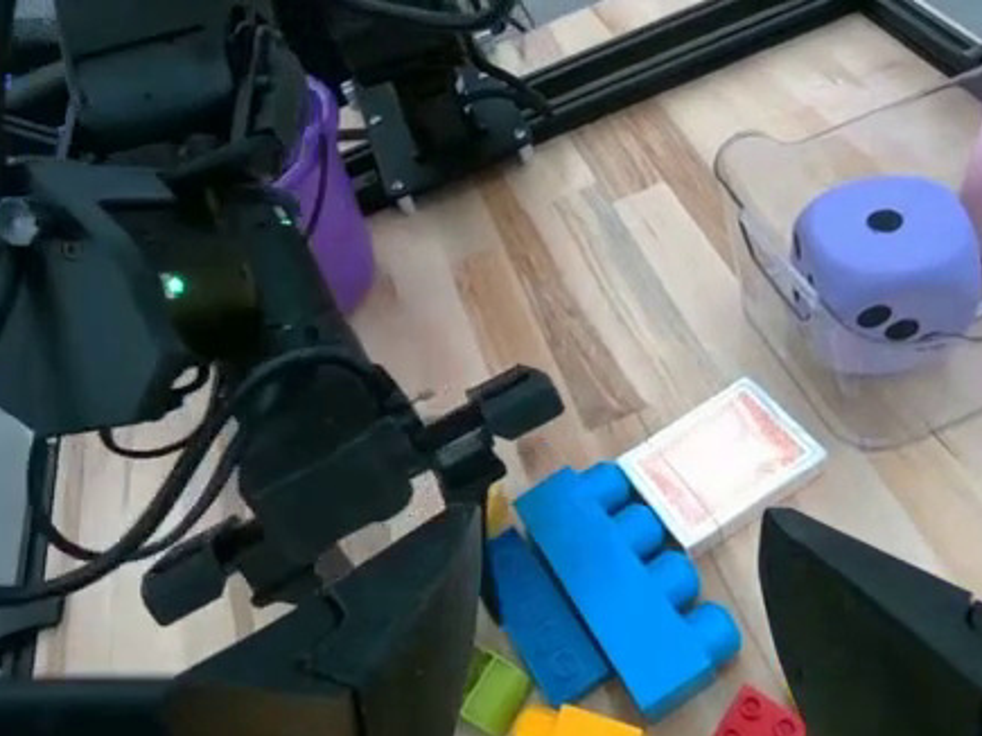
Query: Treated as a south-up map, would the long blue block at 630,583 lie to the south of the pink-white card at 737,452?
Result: no
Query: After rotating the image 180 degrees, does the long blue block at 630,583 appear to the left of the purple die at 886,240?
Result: no
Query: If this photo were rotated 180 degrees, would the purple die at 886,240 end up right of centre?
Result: no
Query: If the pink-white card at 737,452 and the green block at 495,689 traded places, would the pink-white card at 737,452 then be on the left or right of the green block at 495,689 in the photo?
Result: left
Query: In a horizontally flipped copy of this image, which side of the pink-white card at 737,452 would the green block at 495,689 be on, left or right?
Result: right
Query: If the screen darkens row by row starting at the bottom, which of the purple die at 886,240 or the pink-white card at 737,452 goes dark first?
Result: the pink-white card
